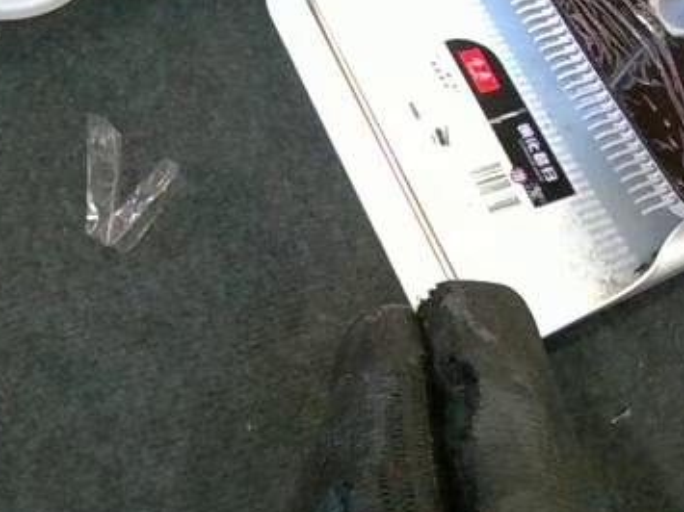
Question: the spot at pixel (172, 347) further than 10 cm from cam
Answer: Yes

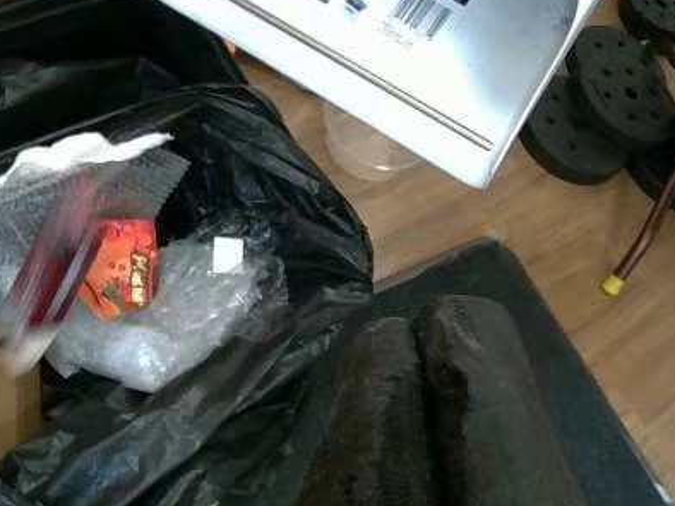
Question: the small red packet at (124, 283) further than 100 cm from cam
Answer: No

